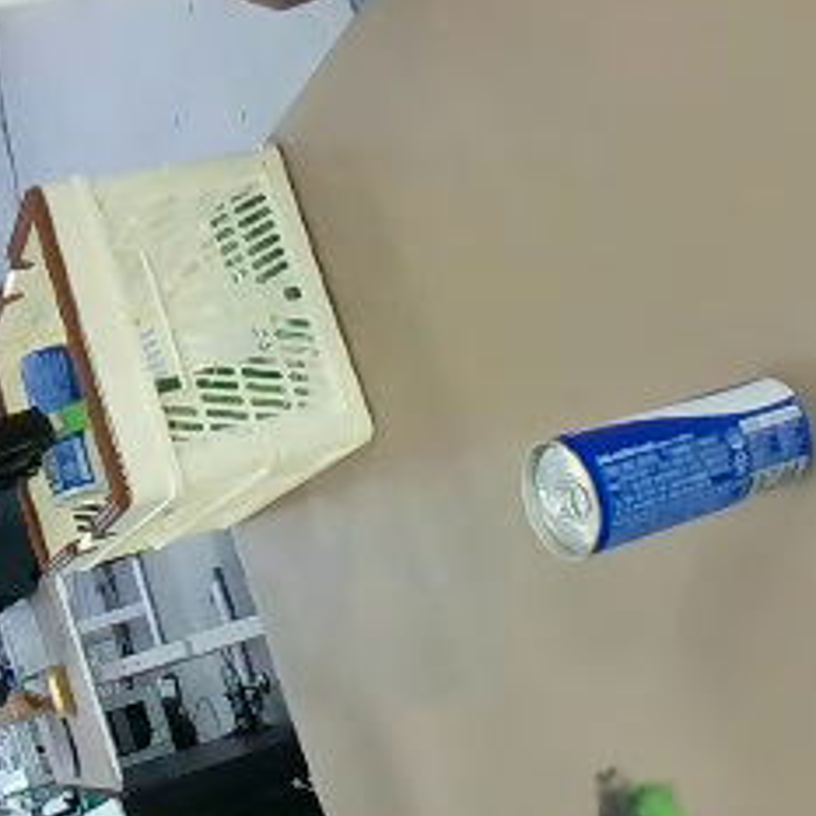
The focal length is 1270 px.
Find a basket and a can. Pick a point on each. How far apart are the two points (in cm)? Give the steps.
Basket: pixel (176, 278), depth ≈ 92.9 cm
Can: pixel (611, 485), depth ≈ 52.4 cm
Gap across the image ≈ 26.7 cm
Depth gap = 92.9 − 52.4 = 40.5 cm
Straight-line distance = √(gap across the image² + depth gap²) = √(26.7² + 40.5²) = 48.5 cm
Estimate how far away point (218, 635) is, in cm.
392.6
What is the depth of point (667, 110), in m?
0.586
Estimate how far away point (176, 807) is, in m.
3.125
